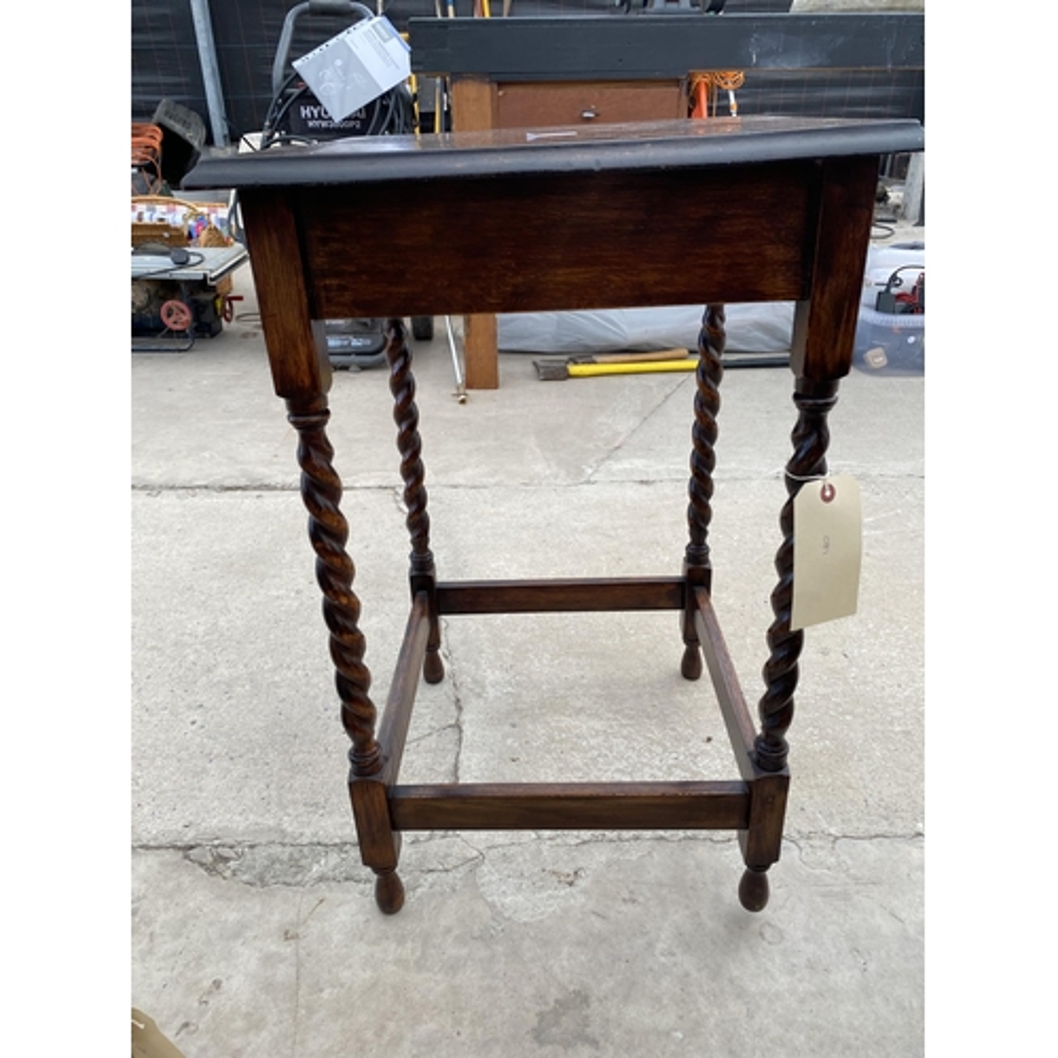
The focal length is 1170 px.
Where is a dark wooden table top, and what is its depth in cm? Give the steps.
Position in the image: (557, 149)
Edges: (189, 174), (919, 130)
Apparent size = √((919 − 189)² + (174 − 130)²) = 731 px
Real size ≈ 51.5 cm
Distance from the camera = focal length × real size ÷ apparent size = 1170 × 51.5 ÷ 731 = 82.4 cm
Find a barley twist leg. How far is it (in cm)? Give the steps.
Position in the image: (781, 633)
Edges: (752, 908), (815, 384)
Apparent size = √((815 − 752)² + (908 − 384)²) = 528 px
Real size ≈ 46.0 cm
Distance from the camera = focal length × real size ÷ apparent size = 1170 × 46.0 ÷ 528 = 101.9 cm
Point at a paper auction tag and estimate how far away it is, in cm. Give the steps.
Position in the image: (826, 551)
Edges: (819, 623), (836, 475)
Apparent size = √((836 − 819)² + (623 − 475)²) = 149 px
Real size ≈ 12.2 cm
Distance from the camera = focal length × real size ÷ apparent size = 1170 × 12.2 ÷ 149 = 95.8 cm
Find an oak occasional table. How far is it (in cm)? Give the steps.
Position in the image: (559, 259)
Edges: (534, 824), (578, 132)
Apparent size = √((578 − 534)² + (824 − 132)²) = 693 px
Real size ≈ 52.1 cm
Distance from the camera = focal length × real size ÷ apparent size = 1170 × 52.1 ÷ 693 = 88.0 cm
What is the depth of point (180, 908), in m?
1.14
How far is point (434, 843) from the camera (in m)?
1.22
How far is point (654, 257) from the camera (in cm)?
88.1
